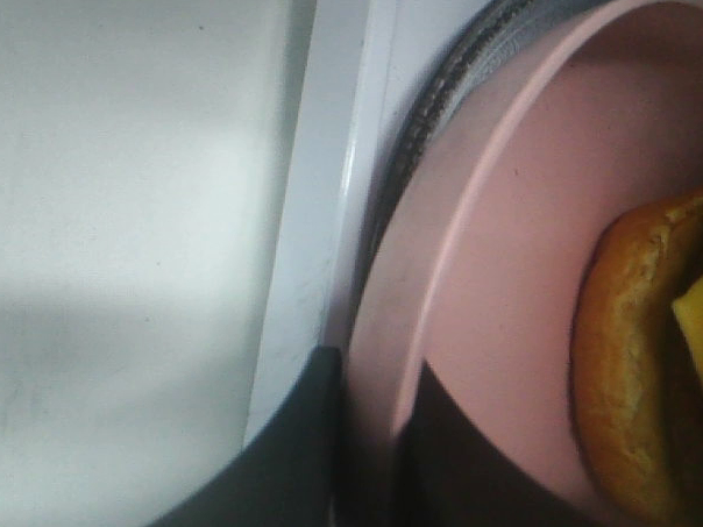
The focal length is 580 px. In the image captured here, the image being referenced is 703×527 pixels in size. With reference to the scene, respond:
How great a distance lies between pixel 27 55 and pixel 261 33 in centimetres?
6.3

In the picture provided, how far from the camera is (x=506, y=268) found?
153 mm

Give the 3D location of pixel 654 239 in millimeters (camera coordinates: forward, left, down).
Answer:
(158, -82, -7)

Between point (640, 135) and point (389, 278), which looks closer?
point (389, 278)

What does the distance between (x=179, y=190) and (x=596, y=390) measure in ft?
0.420

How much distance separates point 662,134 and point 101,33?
0.157 m

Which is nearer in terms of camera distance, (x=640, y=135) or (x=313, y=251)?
(x=313, y=251)

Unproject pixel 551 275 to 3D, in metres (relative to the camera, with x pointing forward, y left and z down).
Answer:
(0.163, -0.056, 0.003)

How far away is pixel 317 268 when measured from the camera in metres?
0.132

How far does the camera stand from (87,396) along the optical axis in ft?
0.502

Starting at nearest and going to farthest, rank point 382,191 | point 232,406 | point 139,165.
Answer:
point 382,191 < point 139,165 < point 232,406

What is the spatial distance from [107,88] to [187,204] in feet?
0.117

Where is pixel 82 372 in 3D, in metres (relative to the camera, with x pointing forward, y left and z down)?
(0.152, 0.069, 0.028)

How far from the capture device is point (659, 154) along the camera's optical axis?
0.172 meters

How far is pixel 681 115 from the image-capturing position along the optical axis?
0.166m

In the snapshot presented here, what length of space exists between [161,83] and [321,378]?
0.099m

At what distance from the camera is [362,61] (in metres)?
0.129

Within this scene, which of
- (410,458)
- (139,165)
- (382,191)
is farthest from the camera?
(139,165)

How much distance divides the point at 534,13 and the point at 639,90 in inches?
1.56

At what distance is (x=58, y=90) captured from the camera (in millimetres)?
142

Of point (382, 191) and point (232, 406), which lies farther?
point (232, 406)

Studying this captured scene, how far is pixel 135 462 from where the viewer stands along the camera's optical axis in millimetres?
162

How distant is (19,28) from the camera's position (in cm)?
13.6
